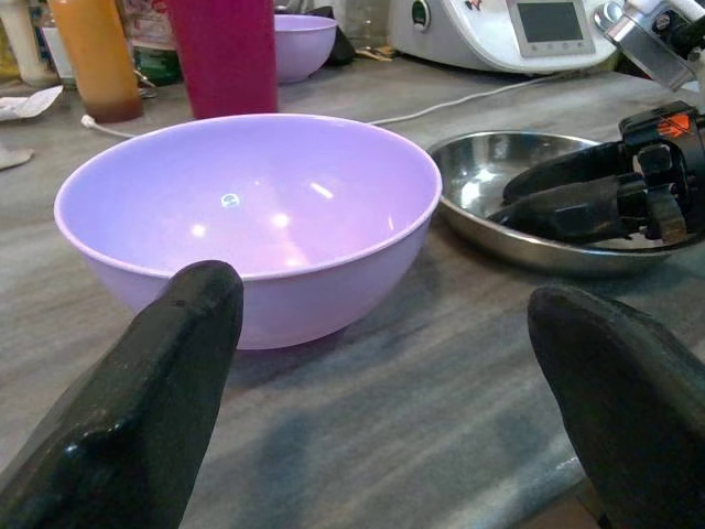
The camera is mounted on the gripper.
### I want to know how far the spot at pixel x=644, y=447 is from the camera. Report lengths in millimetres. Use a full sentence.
Looking through the camera, the spot at pixel x=644, y=447 is about 66 millimetres away.

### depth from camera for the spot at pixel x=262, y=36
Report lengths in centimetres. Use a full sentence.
In camera coordinates, the spot at pixel x=262, y=36 has a depth of 39 centimetres.

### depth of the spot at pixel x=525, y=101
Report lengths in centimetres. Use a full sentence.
The depth of the spot at pixel x=525, y=101 is 50 centimetres.

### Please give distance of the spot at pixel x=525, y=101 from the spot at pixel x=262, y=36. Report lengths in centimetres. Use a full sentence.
Going straight from the spot at pixel x=525, y=101 to the spot at pixel x=262, y=36 covers 29 centimetres.

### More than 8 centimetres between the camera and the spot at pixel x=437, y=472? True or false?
true

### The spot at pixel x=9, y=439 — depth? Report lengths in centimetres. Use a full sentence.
The spot at pixel x=9, y=439 appears at a camera distance of 15 centimetres.

